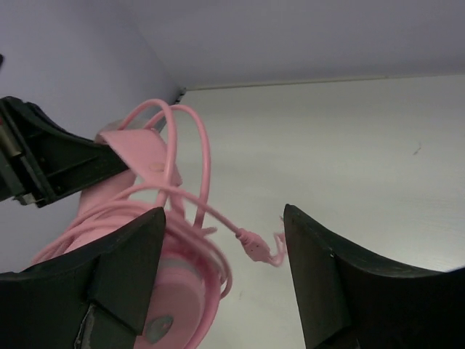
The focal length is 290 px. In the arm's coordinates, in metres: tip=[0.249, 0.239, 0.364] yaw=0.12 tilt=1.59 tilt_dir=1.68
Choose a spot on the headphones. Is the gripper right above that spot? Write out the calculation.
Headphones: at (194, 279)
Going straight down, the gripper lands at: (338, 342)
Gap right in the image ≈ -0.025 m
Gap up in the image ≈ -0.024 m, ignoring height (the point only appears above the landing spot because of the viewpoint)
Image right, in the arm's axes = (cos(yaw), sin(yaw)) = (cos(0.12), sin(0.12)) = (0.993, 0.120)
Image up, in the arm's axes = (-sin(yaw), cos(yaw)) = (-0.120, 0.993)
Move = gap right * image right + gap up * image up = -0.025 * (0.993, 0.120) + (-0.024) * (-0.120, 0.993) = (-0.022, -0.027) m
New position = tip + move = (0.249, 0.239) + (-0.022, -0.027) = (0.227, 0.212) m
Length of the move = sqrt((-0.022)^2 + (-0.027)^2) = 0.035 m
Lined up (within 0.02 m)? 0.035 >= 0.02, so no
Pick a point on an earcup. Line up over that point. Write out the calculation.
Earcup: at (175, 314)
Going straight down, the gripper lands at: (338, 342)
Gap right in the image ≈ -0.037 m
Gap up in the image ≈ -0.039 m, ignoring height (the point only appears above the landing spot because of the viewpoint)
Image right, in the arm's axes = (cos(yaw), sin(yaw)) = (cos(0.12), sin(0.12)) = (0.993, 0.120)
Image up, in the arm's axes = (-sin(yaw), cos(yaw)) = (-0.120, 0.993)
Move = gap right * image right + gap up * image up = -0.037 * (0.993, 0.120) + (-0.039) * (-0.120, 0.993) = (-0.032, -0.043) m
New position = tip + move = (0.249, 0.239) + (-0.032, -0.043) = (0.217, 0.196) m
Length of the move = sqrt((-0.032)^2 + (-0.043)^2) = 0.054 m
Already lined up (within 0.02 m)? 0.054 >= 0.02, so no
